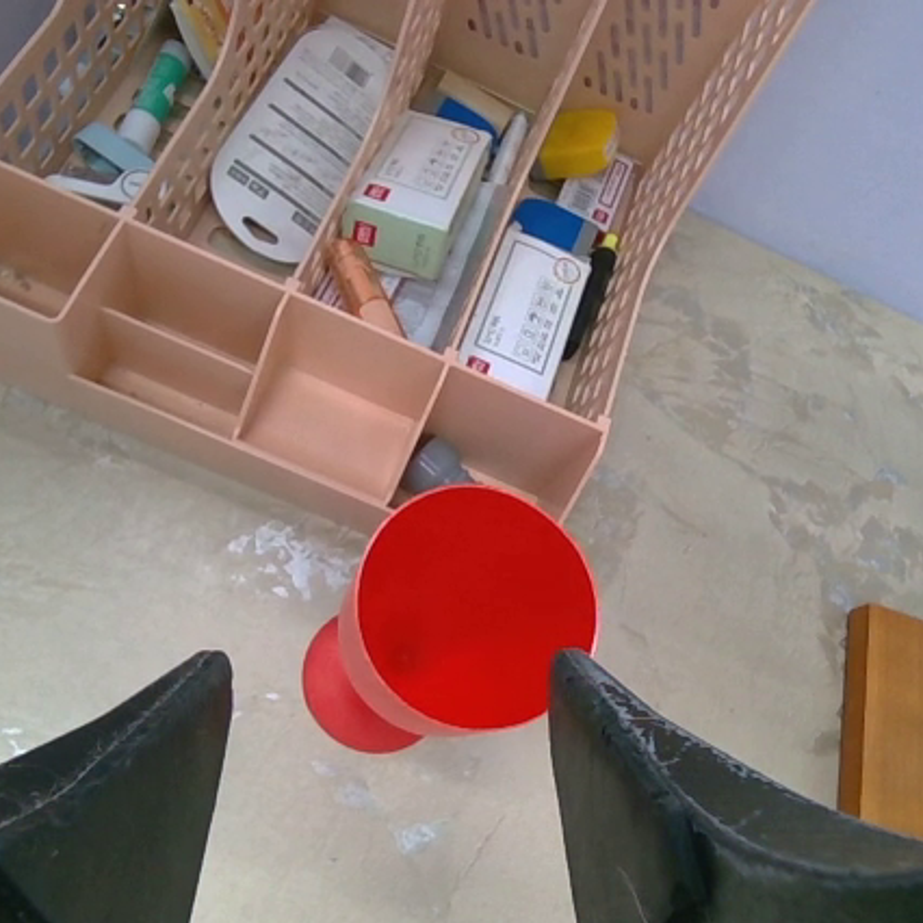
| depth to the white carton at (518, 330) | 46.8 centimeters |
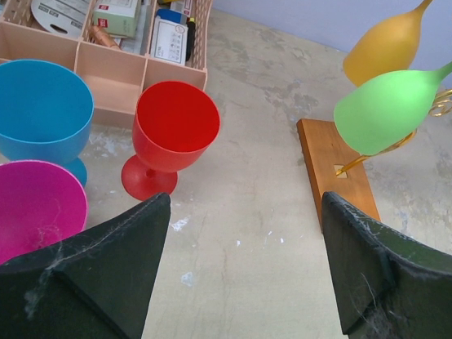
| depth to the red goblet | 36.1 centimeters |
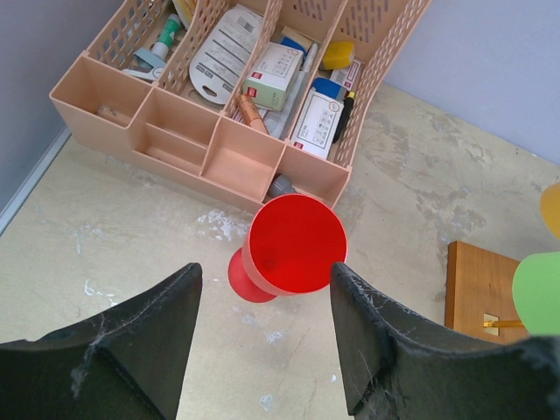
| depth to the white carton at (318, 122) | 47.2 centimeters |
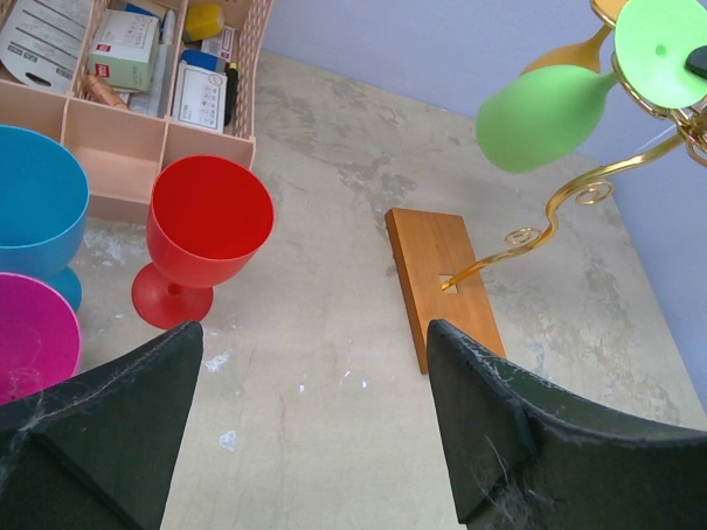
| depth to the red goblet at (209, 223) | 36.6 centimeters |
